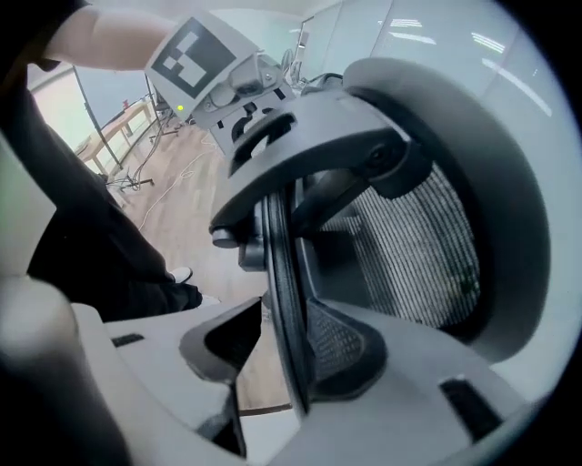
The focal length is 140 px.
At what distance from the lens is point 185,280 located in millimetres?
864
